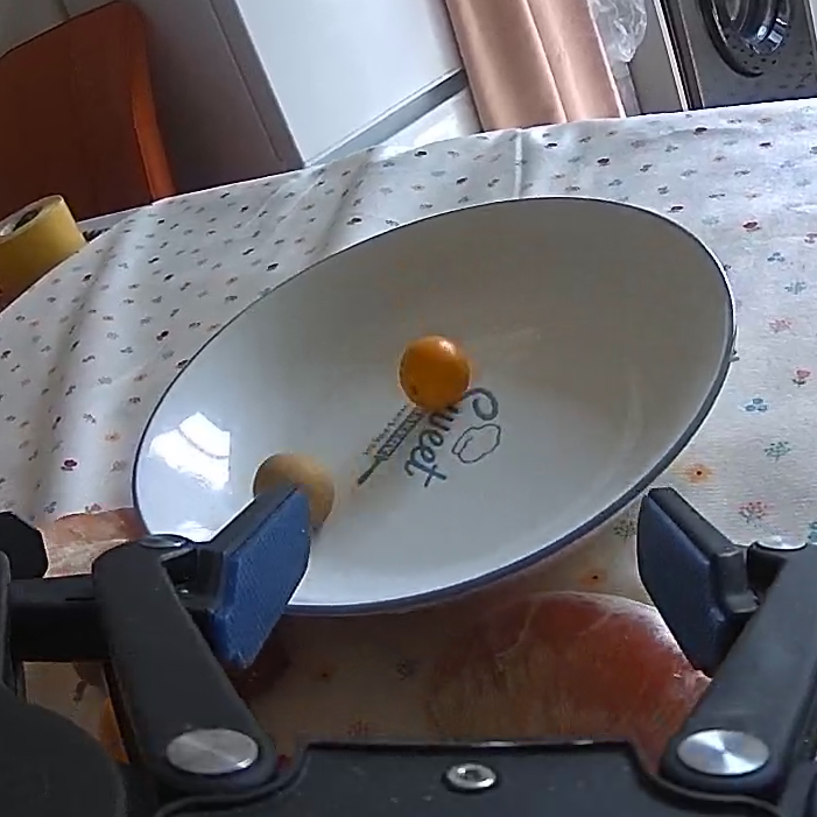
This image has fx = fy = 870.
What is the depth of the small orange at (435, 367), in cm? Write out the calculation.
True size ≈ 2.7 cm
Edges: (435, 336), (435, 410)
Apparent size = 410 - 336 = 74 px
Distance from the camera = focal length * true size / apparent size = 870 * 2.7 / 74 = 31.7 cm
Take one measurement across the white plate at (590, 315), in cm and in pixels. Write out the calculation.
True size ≈ 19.7 cm
Edges: (153, 531), (724, 281)
Apparent size = sqrt((724 - 153)^2 + (531 - 281)^2) = 623 px
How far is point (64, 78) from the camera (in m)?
1.21
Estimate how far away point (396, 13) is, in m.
1.20
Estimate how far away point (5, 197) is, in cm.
125.9
